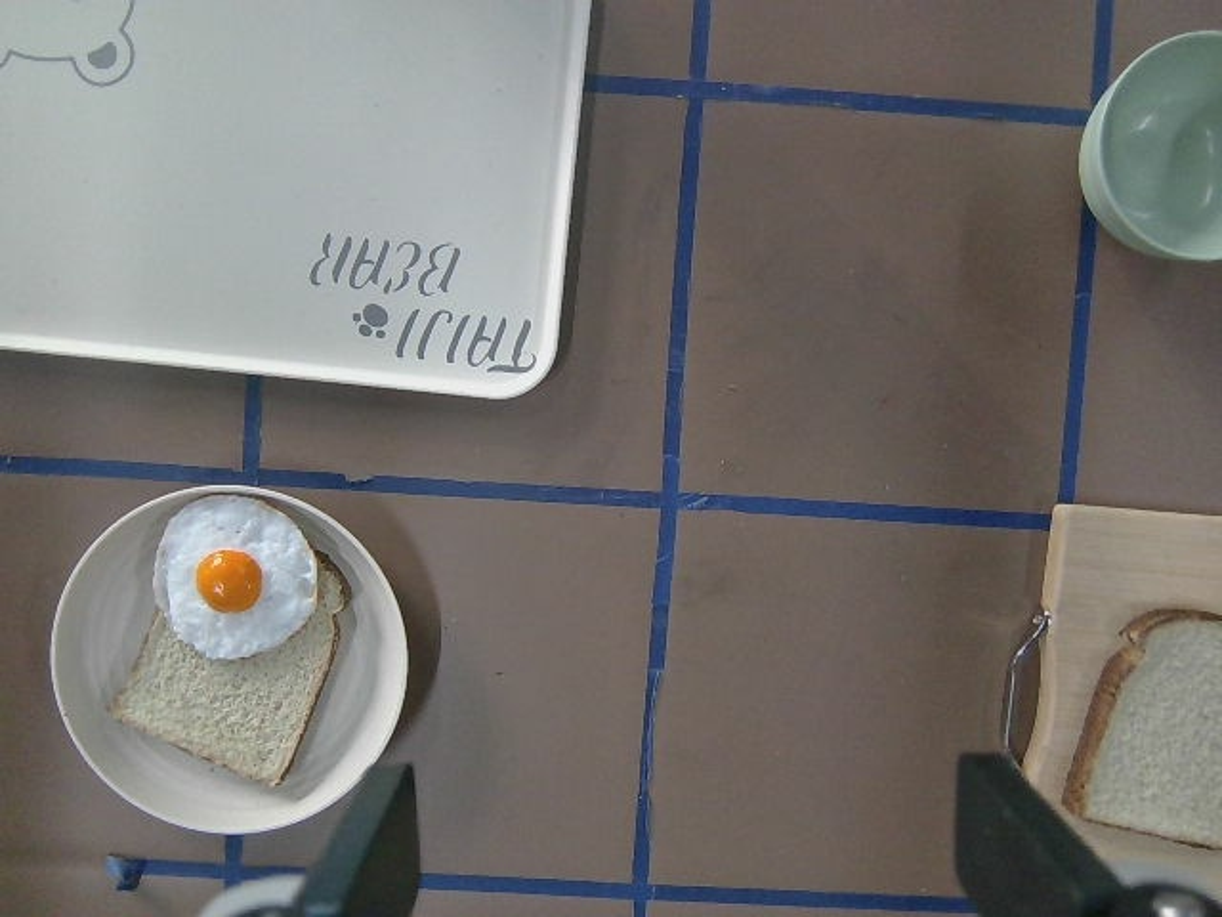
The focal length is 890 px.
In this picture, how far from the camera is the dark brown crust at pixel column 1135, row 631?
Approximately 50.9 cm.
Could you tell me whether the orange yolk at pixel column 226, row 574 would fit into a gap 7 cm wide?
yes
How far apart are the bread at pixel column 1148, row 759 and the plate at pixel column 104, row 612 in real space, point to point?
My estimate is 60.9 cm.
